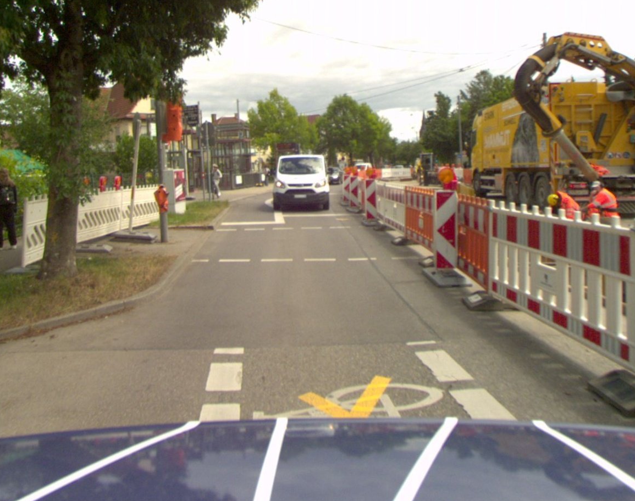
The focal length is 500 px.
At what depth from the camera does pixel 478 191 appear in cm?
2195

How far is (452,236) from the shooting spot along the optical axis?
21.5 feet

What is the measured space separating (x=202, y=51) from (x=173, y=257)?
12.8 feet

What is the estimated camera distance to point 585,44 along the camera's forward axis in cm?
1146

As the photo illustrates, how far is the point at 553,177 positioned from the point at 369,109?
5359 cm

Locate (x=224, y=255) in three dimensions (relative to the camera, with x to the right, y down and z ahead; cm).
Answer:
(-180, 6, 965)

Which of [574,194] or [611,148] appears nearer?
[574,194]

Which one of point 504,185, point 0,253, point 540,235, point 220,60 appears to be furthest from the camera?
point 504,185

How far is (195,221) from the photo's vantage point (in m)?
14.1

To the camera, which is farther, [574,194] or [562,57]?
[574,194]

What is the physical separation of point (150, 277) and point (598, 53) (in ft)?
36.7

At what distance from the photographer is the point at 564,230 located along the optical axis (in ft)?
40.2

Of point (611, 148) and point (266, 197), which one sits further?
point (266, 197)

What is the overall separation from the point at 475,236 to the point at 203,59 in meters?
5.60

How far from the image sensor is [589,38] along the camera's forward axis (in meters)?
11.4

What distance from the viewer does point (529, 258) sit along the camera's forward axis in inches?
181

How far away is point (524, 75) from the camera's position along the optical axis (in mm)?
11110

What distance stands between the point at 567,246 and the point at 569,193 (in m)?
3.80

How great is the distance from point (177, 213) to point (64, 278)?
9458 millimetres

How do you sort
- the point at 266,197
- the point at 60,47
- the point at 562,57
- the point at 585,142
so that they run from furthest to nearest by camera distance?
1. the point at 266,197
2. the point at 585,142
3. the point at 562,57
4. the point at 60,47

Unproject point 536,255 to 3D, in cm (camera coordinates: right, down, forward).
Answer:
(185, 1, 446)

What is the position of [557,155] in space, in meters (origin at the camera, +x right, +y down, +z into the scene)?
(6.27, -2.55, 13.36)

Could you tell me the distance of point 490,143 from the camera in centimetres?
1974
